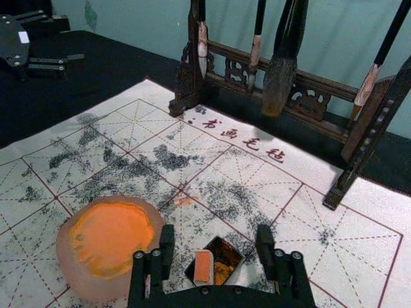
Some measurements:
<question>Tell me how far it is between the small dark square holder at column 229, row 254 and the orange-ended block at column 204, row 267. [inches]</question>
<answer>My estimate is 2.0 inches.</answer>
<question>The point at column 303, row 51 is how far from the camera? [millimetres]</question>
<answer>The depth is 372 millimetres.</answer>
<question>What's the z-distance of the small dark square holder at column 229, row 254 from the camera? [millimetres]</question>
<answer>The camera is 197 millimetres from the small dark square holder at column 229, row 254.</answer>
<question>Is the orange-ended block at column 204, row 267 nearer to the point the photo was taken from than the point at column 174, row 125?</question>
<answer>yep</answer>
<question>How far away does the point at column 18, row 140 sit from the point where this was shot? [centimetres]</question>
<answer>Roughly 35.6 centimetres from the viewpoint.</answer>
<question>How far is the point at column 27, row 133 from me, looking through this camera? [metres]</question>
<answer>Its depth is about 0.369 metres.</answer>
